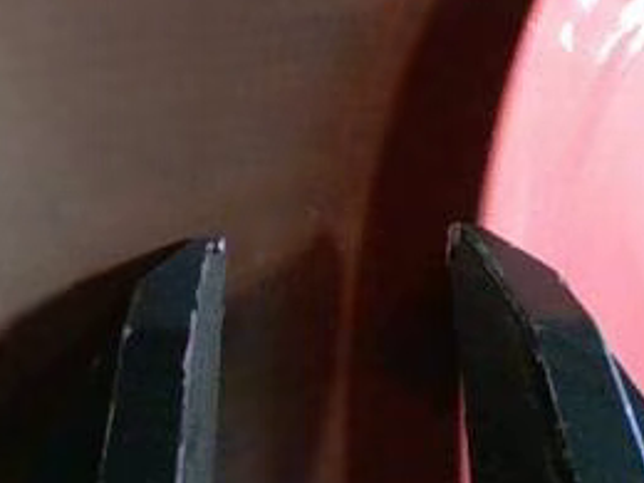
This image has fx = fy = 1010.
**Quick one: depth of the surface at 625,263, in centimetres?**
15.0 cm

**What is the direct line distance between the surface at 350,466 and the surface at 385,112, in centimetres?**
4.1 cm

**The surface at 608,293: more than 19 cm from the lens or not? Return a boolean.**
false

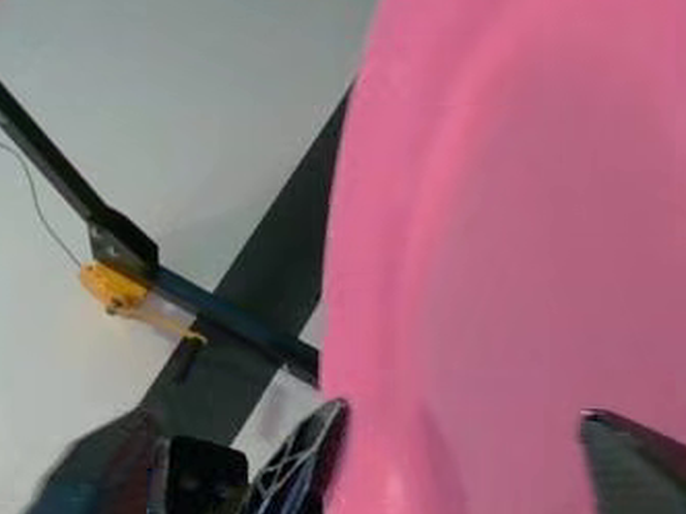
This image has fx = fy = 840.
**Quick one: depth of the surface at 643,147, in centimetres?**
15.8 cm

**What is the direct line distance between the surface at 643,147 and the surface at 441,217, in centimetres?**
9.0 cm

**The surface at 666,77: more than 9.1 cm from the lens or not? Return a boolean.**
true

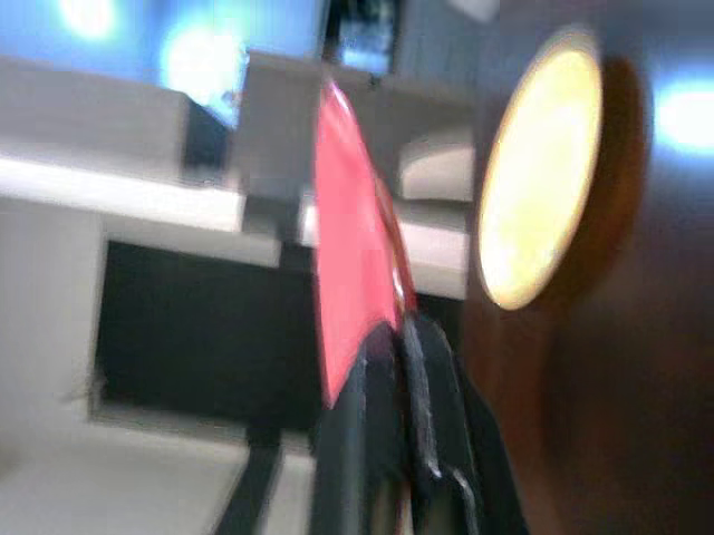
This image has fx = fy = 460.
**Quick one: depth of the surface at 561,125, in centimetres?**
36.9 cm

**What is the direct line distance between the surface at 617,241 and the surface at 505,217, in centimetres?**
19.6 cm

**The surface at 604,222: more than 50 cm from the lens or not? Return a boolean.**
false

